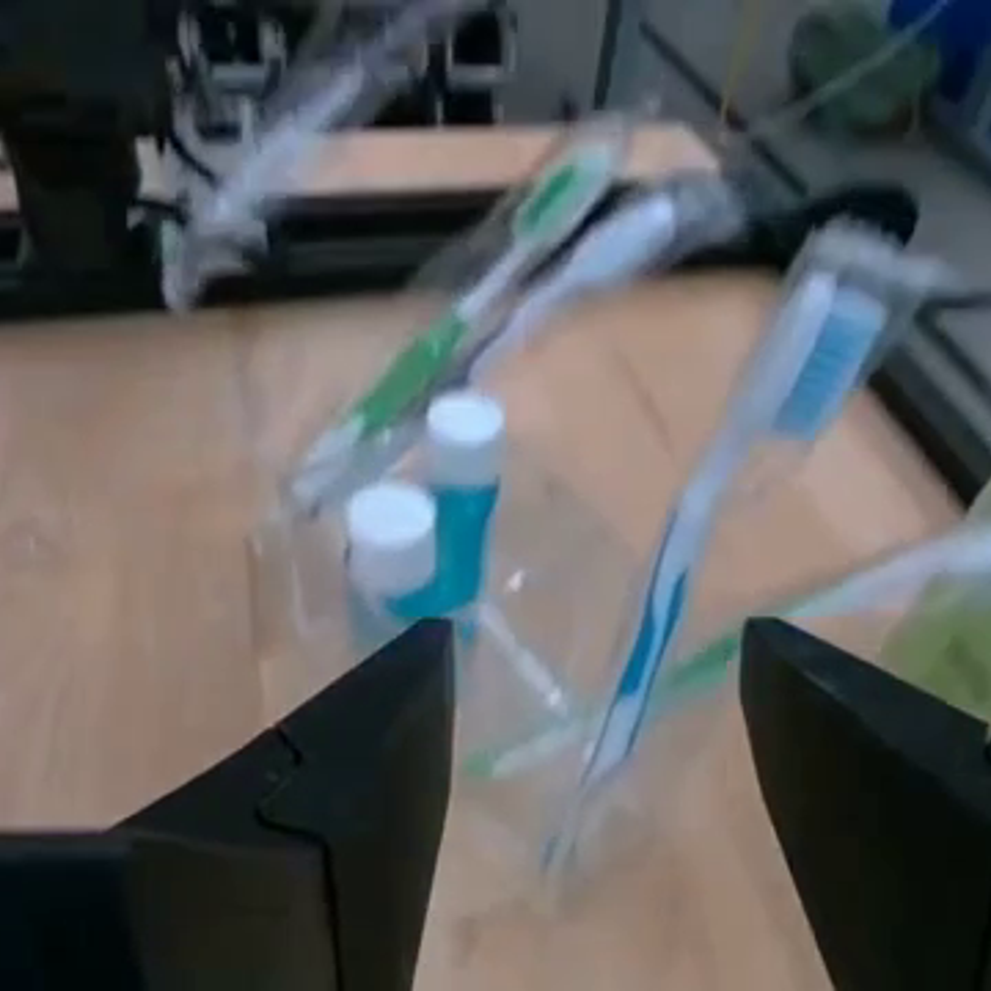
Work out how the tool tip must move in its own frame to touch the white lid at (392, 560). Left by 4.1 centimetres, then down by 3.9 centimetres, then forward by 11.3 centimetres.
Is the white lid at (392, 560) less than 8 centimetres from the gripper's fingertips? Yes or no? No.
